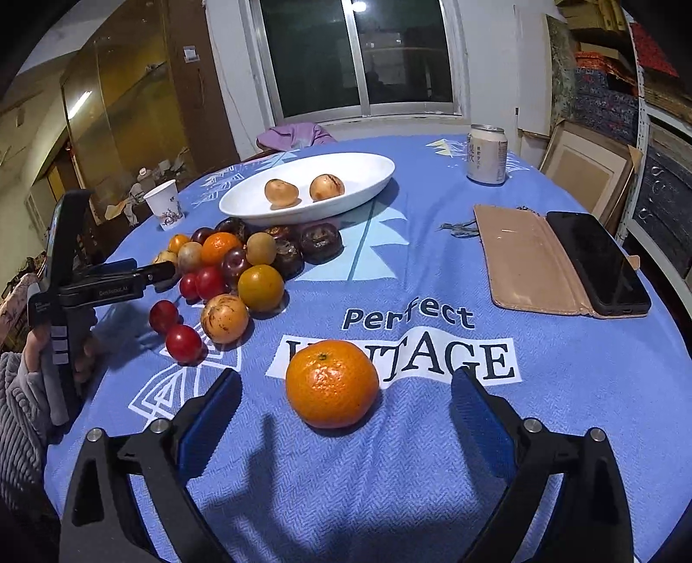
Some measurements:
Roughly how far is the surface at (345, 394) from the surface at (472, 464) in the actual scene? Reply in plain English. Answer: About 2.9 inches, straight-line.
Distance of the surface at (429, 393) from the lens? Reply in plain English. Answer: Close to 5.1 inches.
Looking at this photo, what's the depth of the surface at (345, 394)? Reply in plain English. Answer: I'd say 4.4 inches.
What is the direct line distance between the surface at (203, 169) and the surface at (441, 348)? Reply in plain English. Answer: They're about 57.4 inches apart.
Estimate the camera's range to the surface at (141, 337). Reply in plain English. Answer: I'd say 8.2 inches.
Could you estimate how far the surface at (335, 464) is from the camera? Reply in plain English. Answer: That's 4.4 inches.
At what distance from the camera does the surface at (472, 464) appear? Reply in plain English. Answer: 3.9 inches.
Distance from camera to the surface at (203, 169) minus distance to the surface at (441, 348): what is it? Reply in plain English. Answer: Roughly 39.0 inches.
